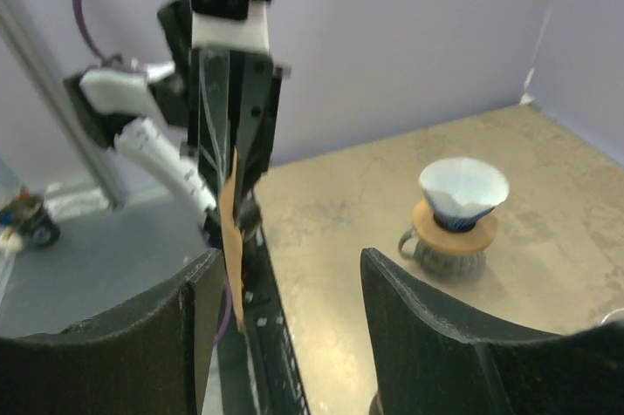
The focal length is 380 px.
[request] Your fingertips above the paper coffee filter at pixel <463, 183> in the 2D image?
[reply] no
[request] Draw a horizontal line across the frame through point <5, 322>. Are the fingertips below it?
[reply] no
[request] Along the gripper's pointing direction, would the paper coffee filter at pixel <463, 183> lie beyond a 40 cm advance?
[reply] no
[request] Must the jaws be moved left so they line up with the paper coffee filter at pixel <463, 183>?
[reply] no
